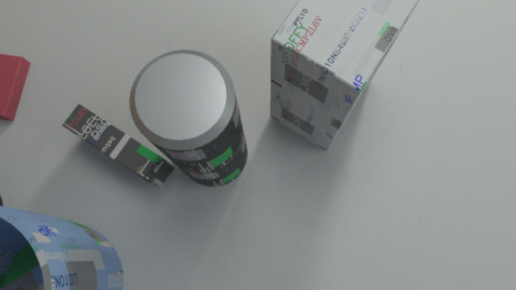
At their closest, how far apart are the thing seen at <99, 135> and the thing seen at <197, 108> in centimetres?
0.6 centimetres
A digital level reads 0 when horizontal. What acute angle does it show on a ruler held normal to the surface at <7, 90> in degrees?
88 degrees
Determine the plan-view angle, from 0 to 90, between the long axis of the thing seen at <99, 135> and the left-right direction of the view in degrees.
33 degrees
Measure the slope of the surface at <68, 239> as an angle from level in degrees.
89 degrees
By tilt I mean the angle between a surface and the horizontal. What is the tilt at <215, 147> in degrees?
90 degrees
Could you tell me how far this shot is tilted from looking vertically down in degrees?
14 degrees
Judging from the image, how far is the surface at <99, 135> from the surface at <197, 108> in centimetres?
13.0 centimetres
